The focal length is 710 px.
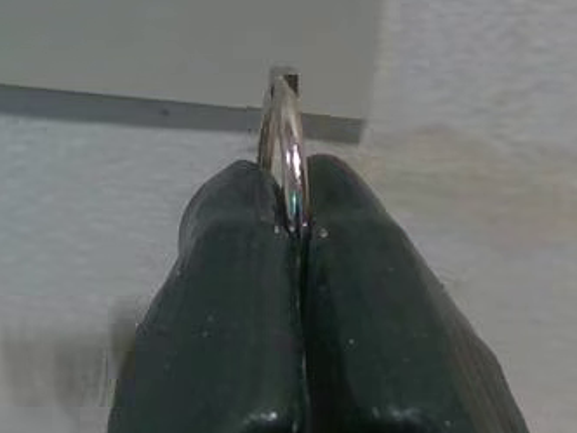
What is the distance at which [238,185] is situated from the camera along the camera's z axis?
88 mm

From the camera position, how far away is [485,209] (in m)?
0.213

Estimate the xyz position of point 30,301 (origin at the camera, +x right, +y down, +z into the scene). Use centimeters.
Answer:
(-9.3, 3.1, 24.8)

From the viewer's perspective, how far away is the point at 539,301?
22.7cm

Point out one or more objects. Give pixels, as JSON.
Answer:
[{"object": "thin silver key ring", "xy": [282, 146]}]

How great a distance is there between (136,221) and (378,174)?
7.8cm

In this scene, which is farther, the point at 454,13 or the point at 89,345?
the point at 89,345

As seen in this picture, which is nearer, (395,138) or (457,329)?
(457,329)

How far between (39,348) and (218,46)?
138 millimetres

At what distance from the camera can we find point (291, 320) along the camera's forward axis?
0.219 feet

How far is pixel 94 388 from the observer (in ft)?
0.867

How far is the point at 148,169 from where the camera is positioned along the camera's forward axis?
216 millimetres

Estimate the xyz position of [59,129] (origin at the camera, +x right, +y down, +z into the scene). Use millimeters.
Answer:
(-71, -27, 213)

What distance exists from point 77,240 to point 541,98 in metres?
0.150

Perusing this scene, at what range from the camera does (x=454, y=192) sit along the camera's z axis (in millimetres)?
211

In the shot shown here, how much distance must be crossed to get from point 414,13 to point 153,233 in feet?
0.348

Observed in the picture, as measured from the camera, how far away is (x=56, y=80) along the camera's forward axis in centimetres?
20.2

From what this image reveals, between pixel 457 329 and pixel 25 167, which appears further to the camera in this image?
pixel 25 167
